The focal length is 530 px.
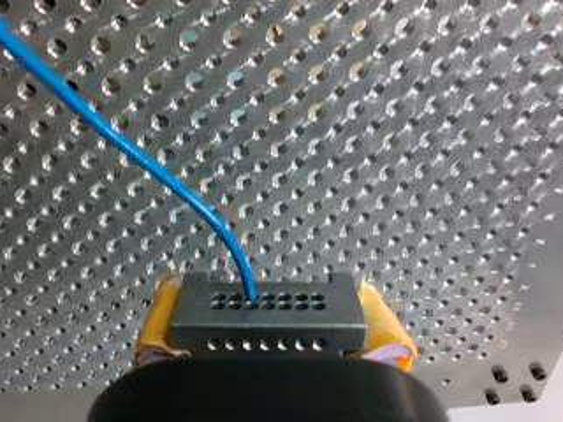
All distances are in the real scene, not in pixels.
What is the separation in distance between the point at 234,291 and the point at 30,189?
0.212 meters

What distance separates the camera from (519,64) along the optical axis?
10.74 inches

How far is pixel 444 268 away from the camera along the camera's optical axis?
0.351m

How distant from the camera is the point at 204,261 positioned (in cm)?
32.9

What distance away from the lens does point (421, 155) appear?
0.976 feet

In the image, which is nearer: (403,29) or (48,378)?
(403,29)

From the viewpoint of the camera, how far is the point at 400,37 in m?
0.257

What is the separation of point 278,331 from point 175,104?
18.7 centimetres

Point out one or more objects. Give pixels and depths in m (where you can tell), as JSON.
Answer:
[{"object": "connector", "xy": [268, 308], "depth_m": 0.114}, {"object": "blue cable", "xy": [111, 134]}]

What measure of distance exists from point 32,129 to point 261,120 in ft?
0.382

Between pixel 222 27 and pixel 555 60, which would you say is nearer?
pixel 222 27

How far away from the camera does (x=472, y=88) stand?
27.6 cm

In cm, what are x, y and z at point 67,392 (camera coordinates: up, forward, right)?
(-13.9, 39.5, -16.3)

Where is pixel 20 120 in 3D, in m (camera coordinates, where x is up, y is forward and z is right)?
(0.045, 0.263, -0.131)

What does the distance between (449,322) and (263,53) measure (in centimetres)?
24.0

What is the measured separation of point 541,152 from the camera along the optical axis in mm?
303

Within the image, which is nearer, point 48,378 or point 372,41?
point 372,41

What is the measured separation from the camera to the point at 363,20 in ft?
0.823
